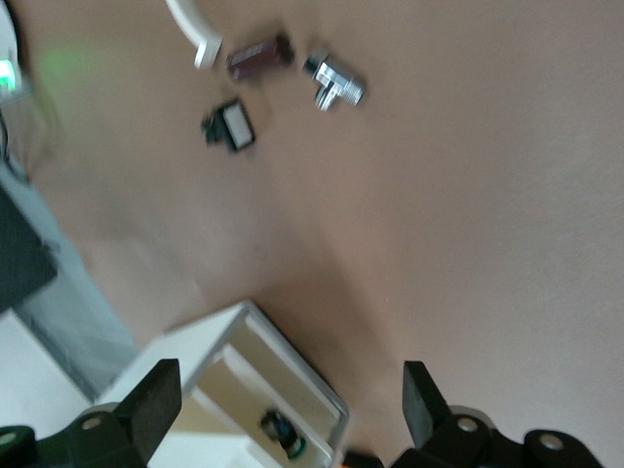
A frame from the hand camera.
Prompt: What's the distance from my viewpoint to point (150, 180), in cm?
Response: It's about 54.8 centimeters away.

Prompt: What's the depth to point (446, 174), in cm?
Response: Roughly 35.4 centimeters from the viewpoint.

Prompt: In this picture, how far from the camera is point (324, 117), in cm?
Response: Around 37.6 centimeters.

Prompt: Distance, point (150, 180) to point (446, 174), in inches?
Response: Close to 16.2 inches.

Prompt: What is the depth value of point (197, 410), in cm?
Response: Its depth is about 50.7 centimeters.

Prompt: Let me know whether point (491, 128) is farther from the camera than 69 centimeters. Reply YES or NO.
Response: NO.

